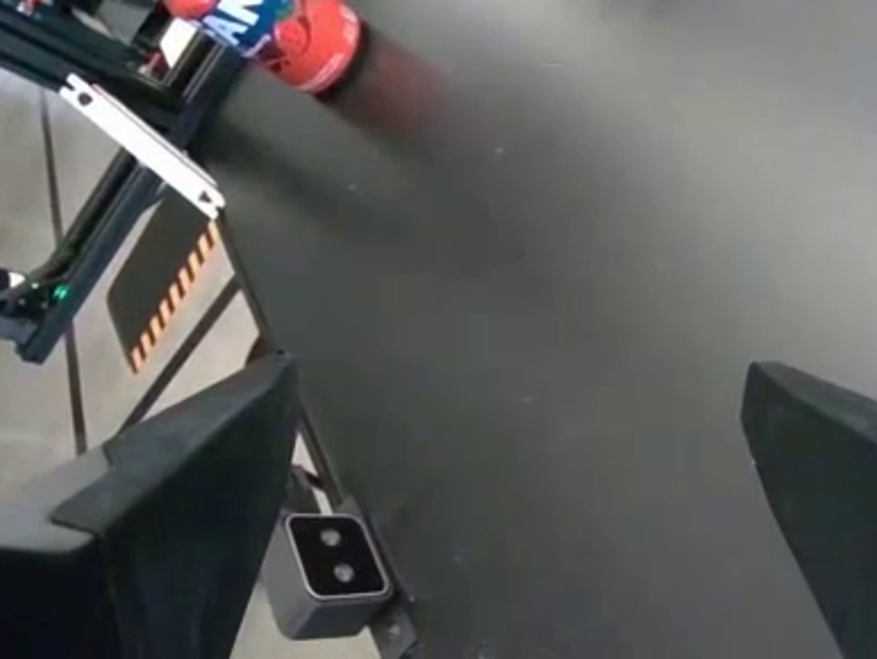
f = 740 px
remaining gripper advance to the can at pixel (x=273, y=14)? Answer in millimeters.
380mm.

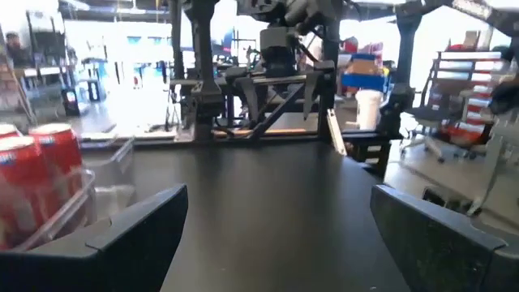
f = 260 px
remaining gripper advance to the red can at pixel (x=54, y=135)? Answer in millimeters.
237mm.

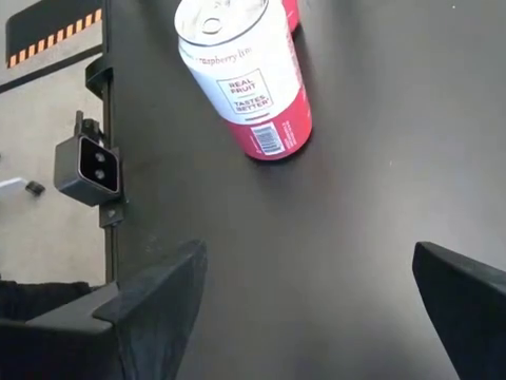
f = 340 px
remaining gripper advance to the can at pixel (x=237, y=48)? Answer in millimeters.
101mm.

